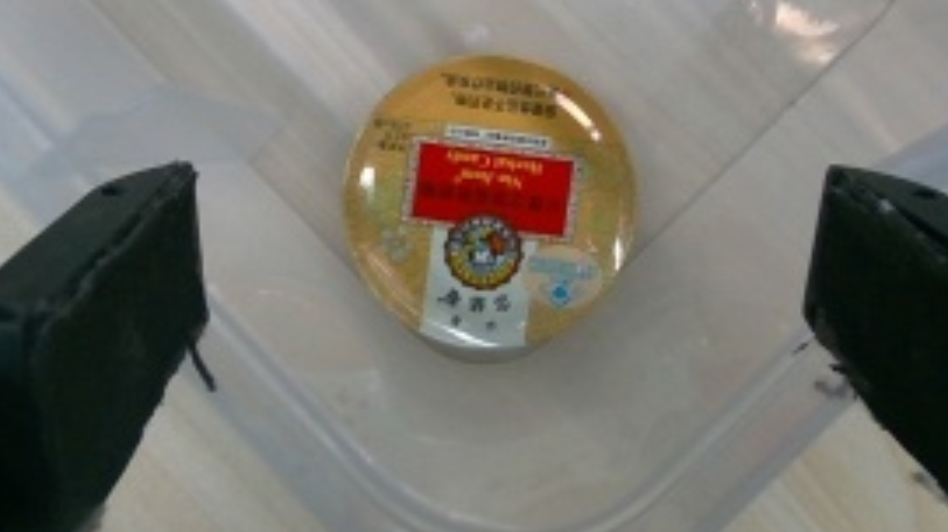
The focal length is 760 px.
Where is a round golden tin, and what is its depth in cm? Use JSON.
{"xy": [487, 190], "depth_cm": 17.5}
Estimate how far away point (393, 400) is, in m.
0.201
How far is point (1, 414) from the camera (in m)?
0.064
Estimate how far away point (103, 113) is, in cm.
20.3
